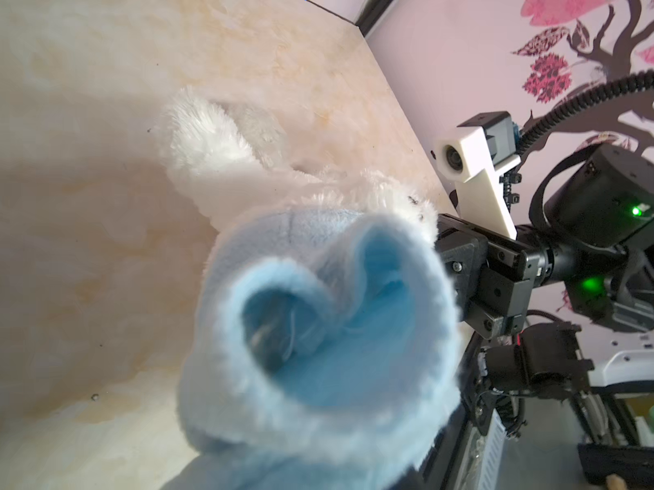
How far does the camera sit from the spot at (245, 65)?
Around 14.7 inches.
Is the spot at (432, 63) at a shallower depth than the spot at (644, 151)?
No.
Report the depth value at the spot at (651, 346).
Around 11.0 inches.
